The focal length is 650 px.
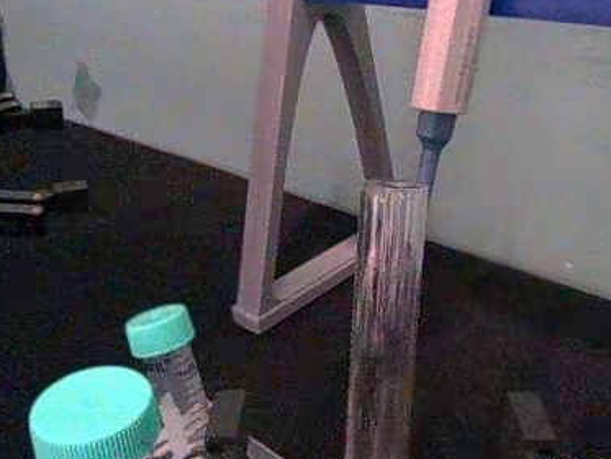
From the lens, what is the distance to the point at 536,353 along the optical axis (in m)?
0.38

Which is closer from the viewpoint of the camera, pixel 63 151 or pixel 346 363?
pixel 346 363

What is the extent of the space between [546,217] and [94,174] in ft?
1.53

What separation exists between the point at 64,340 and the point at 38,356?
20mm

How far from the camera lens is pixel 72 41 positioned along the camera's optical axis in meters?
0.81

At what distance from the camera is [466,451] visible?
32.2 centimetres

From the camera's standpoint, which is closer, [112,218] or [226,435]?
[226,435]

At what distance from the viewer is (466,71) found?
0.922 ft

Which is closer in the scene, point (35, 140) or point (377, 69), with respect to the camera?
point (377, 69)

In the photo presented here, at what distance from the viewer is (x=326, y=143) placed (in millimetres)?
574

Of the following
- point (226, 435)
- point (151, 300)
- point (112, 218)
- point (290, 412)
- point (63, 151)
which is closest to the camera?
point (226, 435)

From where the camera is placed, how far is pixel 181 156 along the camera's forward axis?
72.9 cm

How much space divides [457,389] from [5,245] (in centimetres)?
39.3

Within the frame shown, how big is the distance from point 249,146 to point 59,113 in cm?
26.2

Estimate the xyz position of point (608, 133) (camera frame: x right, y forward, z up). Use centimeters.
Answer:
(19.2, 39.3, 6.1)

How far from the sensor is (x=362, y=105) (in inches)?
17.48

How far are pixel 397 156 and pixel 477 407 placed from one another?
0.23 meters

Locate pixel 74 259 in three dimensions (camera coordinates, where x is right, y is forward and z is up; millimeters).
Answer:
(-183, 527, -24)

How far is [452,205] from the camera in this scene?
1.628ft

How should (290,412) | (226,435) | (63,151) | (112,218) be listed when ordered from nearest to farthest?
1. (226,435)
2. (290,412)
3. (112,218)
4. (63,151)

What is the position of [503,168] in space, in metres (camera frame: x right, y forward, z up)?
(0.143, 0.455, 0.044)

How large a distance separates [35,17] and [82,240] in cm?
43.8

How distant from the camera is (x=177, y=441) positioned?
0.24 metres
